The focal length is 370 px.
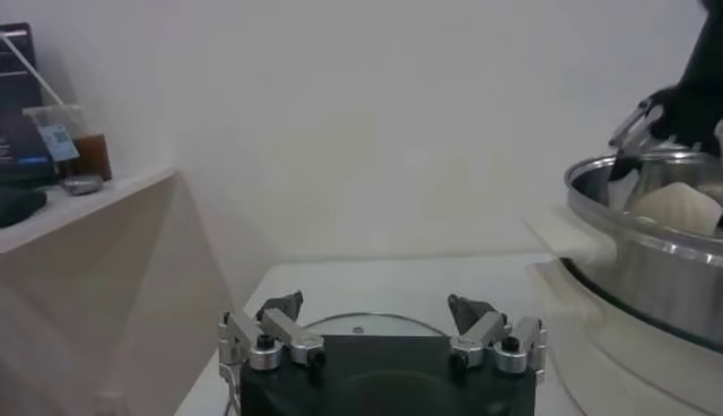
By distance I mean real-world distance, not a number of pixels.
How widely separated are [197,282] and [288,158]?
33.5 centimetres

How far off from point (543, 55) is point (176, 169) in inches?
25.80

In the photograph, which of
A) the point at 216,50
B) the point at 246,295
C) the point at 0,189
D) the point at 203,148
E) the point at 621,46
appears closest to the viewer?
the point at 0,189

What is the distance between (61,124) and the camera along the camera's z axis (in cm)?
54.7

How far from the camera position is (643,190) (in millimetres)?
407

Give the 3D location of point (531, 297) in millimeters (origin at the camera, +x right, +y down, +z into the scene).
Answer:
(244, 120, 533)

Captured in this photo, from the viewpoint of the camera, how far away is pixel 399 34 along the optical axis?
578 millimetres

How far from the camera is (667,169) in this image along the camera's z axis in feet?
1.333

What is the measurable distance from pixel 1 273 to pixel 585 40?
122.4cm

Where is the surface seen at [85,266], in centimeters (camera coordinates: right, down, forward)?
(-59.1, 11.1, 78.9)

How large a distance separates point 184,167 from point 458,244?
20.60 inches

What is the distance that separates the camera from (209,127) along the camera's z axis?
2.170ft

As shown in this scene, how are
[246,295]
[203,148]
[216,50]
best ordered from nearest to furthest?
[216,50] < [203,148] < [246,295]

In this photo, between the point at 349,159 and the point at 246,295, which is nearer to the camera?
the point at 349,159

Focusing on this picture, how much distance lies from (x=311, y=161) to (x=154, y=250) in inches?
15.21

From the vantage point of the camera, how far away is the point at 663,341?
255 millimetres

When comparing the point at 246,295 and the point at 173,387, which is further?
the point at 173,387

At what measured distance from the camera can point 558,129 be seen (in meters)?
0.591

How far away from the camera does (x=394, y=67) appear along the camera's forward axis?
593mm

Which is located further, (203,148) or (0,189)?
(203,148)

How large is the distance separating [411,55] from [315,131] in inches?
7.83

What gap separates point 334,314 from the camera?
0.542 meters

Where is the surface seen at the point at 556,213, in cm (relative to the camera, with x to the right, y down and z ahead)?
(17.5, -0.1, 33.4)
